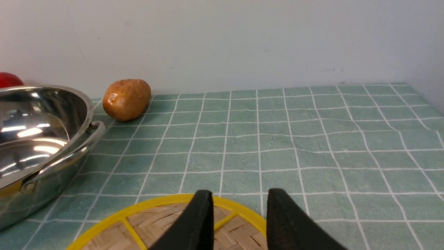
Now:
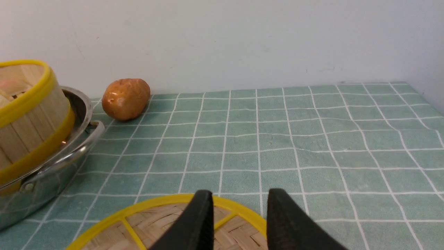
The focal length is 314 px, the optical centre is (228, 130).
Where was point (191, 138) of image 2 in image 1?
[192, 138]
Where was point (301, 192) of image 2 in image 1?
[301, 192]
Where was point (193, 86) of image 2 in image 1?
[194, 87]
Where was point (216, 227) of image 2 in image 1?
[217, 227]
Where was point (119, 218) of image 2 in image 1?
[119, 218]
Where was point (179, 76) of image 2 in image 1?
[179, 77]
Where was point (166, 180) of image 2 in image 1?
[167, 180]
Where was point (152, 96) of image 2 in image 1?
[153, 96]
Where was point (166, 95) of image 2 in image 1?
[167, 96]
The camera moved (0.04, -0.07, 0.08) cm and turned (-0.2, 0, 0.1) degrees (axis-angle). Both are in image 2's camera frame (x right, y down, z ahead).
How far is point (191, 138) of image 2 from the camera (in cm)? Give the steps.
Match in image 1: (192, 138)
Lens distortion: small
Corrected for the turn = (192, 138) rotated by (0.2, 0, -0.1) degrees = (192, 137)
Shift in x = 192 - 191 = 1 px, too small to triangulate
Depth by eye ≈ 46.1 cm
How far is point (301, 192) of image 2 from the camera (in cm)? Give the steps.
Match in image 1: (301, 192)
Lens distortion: small
Corrected for the turn = (301, 192) rotated by (0.2, 0, -0.1) degrees = (301, 191)
Shift in y = 191 - 192 = -1 px, too small to triangulate
Depth by eye ≈ 34.8 cm
